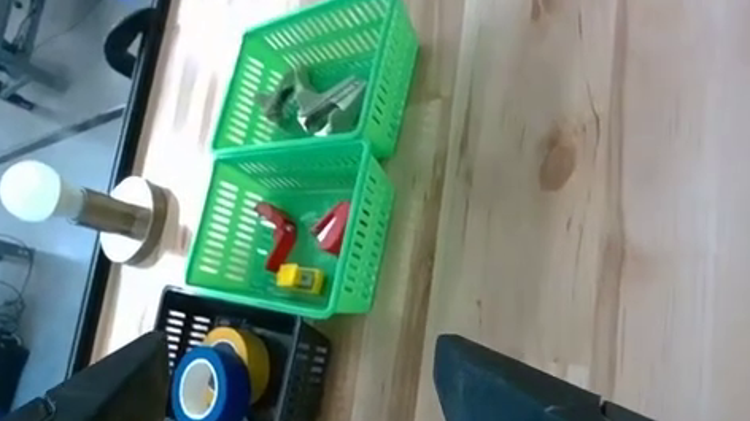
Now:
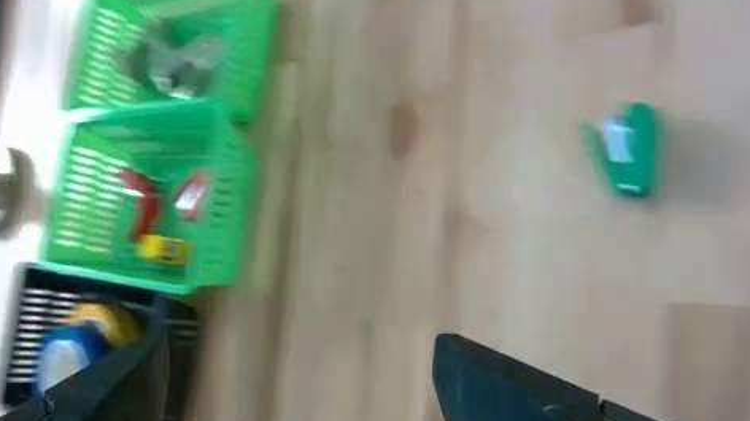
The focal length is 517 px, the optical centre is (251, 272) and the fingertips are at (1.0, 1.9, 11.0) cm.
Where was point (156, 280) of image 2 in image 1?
[293, 305]
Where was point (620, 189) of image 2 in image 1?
out of view
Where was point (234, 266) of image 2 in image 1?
[371, 295]
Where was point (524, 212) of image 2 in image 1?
[701, 243]
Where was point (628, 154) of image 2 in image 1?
out of view
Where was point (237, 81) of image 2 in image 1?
[378, 119]
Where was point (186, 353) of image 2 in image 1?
[318, 379]
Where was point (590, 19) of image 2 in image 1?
out of view
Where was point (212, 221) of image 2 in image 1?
[353, 251]
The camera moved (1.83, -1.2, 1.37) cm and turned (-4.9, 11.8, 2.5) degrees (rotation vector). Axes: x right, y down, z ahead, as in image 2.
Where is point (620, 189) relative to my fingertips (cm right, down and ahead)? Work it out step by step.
Match in image 1: out of view, so can't triangulate
Depth by eye ~ 21.9 cm
Right of the camera ~ 15.9 cm
Down from the camera ~ -3.6 cm
Offset = (right, down, depth) - fingertips = (15.9, -3.6, 21.9) - (1.0, 1.9, 11.0) = (14.9, -5.5, 10.9) cm
Would closing now pinch that exact spot? no
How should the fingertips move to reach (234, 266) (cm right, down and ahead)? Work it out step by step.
Match in image 1: (371, 295)
Lens distortion: small
Corrected for the turn = (371, 295) rotated by (4.9, -11.8, -2.5) degrees = (262, 248)
Disparity in x = 262 - 234 = 28 px
Pixels from centre = 262 - 251 = 11 px
Depth = (focal length * move right - pixels from centre * move ahead) / disparity = (517 * 1.83 - 11 * 1.37) / 28 = (946.11 - 15.07) / 28 = 931.04 / 28 = 33.3 cm
Right of the camera = (x - centre x) * depth / focal length = (234 - 251) * 33.3 / 517 = -1.1 cm
Down from the camera = (y - centre y) * depth / focal length = (266 - 272) * 33.3 / 517 = -0.4 cm
Offset = (right, down, depth) - fingertips = (-1.1, -0.4, 33.3) - (1.0, 1.9, 11.0) = (-2.1, -2.3, 22.3) cm
Would closing now pinch that exact spot? no
